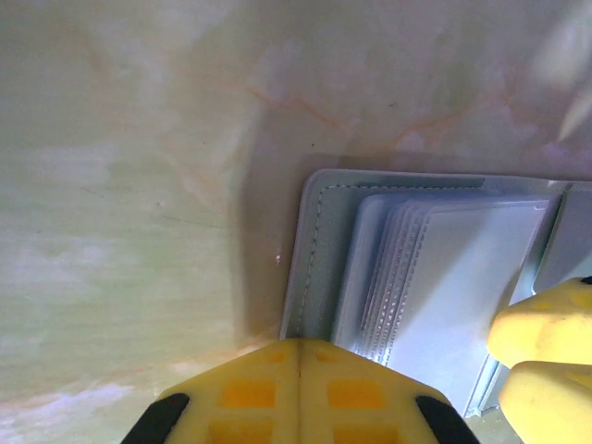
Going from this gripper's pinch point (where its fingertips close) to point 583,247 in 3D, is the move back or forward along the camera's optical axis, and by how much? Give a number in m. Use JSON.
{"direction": "forward", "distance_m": 0.049}

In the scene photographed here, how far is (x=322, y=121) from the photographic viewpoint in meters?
0.077

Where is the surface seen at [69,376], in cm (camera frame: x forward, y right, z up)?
(7.0, -4.4, -3.0)

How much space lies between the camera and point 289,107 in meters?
0.072

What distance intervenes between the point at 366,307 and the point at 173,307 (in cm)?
4.5

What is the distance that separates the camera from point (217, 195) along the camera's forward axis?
72mm

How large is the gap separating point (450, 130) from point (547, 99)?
4.2 cm

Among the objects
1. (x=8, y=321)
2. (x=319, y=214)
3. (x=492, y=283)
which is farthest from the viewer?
(x=492, y=283)

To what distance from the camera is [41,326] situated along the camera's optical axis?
2.54 inches

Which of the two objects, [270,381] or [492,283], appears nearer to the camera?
[270,381]

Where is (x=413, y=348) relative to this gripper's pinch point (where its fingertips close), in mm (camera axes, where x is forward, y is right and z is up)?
(3, 31, -5)

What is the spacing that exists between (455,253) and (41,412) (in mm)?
97

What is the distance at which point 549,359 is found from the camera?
108mm

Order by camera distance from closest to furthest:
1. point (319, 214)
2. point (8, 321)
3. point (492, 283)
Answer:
point (8, 321)
point (319, 214)
point (492, 283)

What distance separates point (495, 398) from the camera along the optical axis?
0.154 metres

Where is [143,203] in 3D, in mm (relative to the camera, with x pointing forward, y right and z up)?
(66, -28, 3)

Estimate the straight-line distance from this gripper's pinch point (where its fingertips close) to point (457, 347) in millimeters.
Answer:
52

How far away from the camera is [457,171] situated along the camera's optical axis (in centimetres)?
10.3

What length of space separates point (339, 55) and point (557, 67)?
3.10 inches

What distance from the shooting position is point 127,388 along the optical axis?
7.7 cm

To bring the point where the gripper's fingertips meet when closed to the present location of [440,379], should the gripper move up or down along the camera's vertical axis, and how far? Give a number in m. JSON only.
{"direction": "down", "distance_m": 0.020}

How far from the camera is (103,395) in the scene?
75 millimetres

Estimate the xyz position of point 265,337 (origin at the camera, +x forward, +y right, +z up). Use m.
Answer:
(0.091, -0.008, -0.029)

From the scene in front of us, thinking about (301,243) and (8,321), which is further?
(301,243)
